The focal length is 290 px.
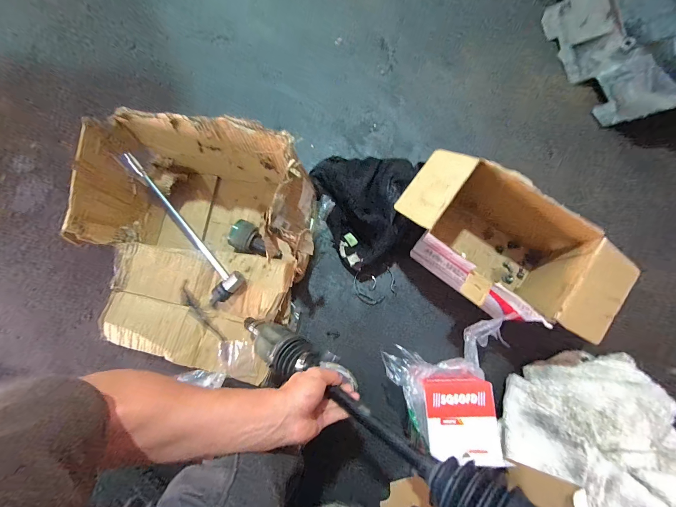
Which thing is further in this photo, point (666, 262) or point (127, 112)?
point (666, 262)

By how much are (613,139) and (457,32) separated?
1.833 feet

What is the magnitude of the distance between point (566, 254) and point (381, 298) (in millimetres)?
413

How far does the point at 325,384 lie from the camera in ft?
1.39

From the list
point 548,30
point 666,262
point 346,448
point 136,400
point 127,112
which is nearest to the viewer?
point 136,400

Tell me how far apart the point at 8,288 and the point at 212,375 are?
0.67 meters

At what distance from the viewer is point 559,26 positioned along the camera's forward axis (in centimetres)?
89.5

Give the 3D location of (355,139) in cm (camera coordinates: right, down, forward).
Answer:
(5.1, -33.1, 85.2)

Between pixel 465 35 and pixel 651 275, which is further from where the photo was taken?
pixel 465 35

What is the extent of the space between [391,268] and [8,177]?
3.949 feet

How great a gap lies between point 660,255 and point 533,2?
2.791 ft

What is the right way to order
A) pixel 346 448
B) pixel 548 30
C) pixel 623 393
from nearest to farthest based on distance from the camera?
1. pixel 623 393
2. pixel 346 448
3. pixel 548 30

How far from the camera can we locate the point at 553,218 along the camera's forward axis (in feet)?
1.95

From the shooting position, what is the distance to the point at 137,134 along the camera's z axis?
2.187 ft

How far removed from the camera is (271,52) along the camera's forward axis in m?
0.94

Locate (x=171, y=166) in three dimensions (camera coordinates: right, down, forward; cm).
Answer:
(-42.6, -22.3, 74.7)

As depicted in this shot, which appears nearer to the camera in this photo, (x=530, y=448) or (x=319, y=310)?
(x=530, y=448)

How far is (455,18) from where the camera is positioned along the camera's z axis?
3.086 ft

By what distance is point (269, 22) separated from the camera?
98.1 centimetres

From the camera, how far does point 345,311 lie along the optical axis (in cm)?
74.0

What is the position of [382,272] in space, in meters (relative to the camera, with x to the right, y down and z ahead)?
(0.115, 0.050, 0.750)

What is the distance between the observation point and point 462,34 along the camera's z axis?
3.028 ft

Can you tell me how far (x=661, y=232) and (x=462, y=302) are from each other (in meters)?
0.61
